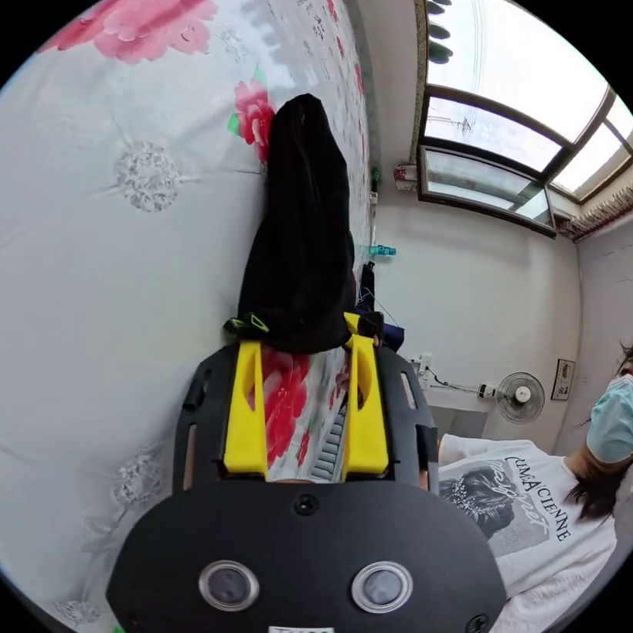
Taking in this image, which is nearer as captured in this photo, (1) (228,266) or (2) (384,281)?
(1) (228,266)

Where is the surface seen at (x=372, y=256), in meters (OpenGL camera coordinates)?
(0.428, 0.464, -1.607)

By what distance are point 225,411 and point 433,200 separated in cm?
169.0

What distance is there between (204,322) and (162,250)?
1.82 inches

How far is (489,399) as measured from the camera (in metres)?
1.278

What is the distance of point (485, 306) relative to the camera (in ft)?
4.423

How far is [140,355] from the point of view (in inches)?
2.86

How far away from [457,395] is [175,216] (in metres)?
1.817

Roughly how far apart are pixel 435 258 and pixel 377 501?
69.19 inches

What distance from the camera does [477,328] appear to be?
1.363m

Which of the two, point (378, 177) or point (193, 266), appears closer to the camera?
point (193, 266)

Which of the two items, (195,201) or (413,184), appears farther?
(413,184)

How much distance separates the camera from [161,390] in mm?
83

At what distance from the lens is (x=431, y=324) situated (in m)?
1.475

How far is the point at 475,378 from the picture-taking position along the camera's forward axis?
1336 millimetres

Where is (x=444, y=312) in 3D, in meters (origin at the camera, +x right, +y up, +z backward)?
(0.938, 0.046, -1.451)

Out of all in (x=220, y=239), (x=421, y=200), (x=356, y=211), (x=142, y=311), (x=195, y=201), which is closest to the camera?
(x=142, y=311)

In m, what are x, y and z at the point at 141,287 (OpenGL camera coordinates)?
(-0.071, 0.014, -0.072)

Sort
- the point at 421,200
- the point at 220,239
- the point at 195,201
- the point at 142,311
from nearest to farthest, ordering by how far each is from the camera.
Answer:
the point at 142,311 → the point at 195,201 → the point at 220,239 → the point at 421,200

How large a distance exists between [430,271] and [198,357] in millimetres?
1700

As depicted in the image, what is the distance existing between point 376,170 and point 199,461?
192.3cm

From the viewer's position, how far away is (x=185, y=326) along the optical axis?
9.8 centimetres

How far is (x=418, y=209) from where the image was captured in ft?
4.963
